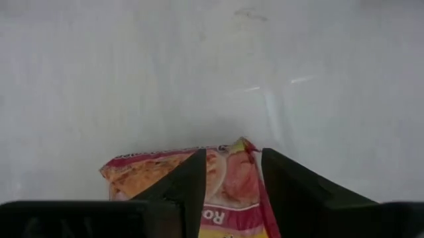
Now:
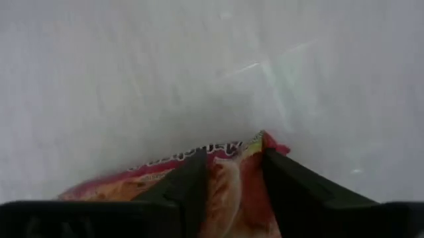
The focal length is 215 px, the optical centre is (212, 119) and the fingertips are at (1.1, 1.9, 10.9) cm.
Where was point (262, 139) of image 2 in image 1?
[242, 142]
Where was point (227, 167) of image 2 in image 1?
[218, 157]
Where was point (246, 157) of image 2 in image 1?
[232, 153]
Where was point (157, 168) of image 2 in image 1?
[169, 153]
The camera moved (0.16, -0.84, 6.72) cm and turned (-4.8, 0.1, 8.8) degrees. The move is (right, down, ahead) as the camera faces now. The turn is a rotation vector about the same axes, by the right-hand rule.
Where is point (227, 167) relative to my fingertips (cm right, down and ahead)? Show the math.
In image 1: (218, 157)
Lens distortion: small
Corrected for the turn = (218, 157) rotated by (4.8, -0.1, -8.8) degrees = (222, 137)
Disparity in y = 137 - 167 = -30 px
Pixels from centre = 137 - 119 = 18 px
Depth = (focal length * move down - pixels from centre * move ahead) / disparity = (215 * (-0.84) - 18 * 6.72) / (-30) = (-180.6 - 120.96) / (-30) = -301.56 / (-30) = 10.1 cm
Right of the camera = (x - centre x) * depth / focal length = (227 - 212) * 10.1 / 215 = 0.7 cm
Down from the camera = (y - centre y) * depth / focal length = (167 - 119) * 10.1 / 215 = 2.3 cm
Offset = (right, down, depth) - fingertips = (0.7, 2.3, 10.1) - (1.1, 1.9, 10.9) = (-0.4, 0.4, -0.8) cm
Would closing now pinch that exact spot? yes
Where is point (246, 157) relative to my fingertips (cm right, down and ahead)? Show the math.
In image 1: (232, 153)
Lens distortion: small
Corrected for the turn = (232, 153) rotated by (4.8, -0.1, -8.8) degrees = (235, 131)
Disparity in y = 131 - 157 = -26 px
Pixels from centre = 131 - 119 = 12 px
Depth = (focal length * move down - pixels from centre * move ahead) / disparity = (215 * (-0.84) - 12 * 6.72) / (-26) = (-180.6 - 80.64) / (-26) = -261.24 / (-26) = 10.0 cm
Right of the camera = (x - centre x) * depth / focal length = (246 - 212) * 10.0 / 215 = 1.6 cm
Down from the camera = (y - centre y) * depth / focal length = (157 - 119) * 10.0 / 215 = 1.8 cm
Offset = (right, down, depth) - fingertips = (1.6, 1.8, 10.0) - (1.1, 1.9, 10.9) = (0.5, -0.1, -0.9) cm
Would closing now pinch that exact spot? yes
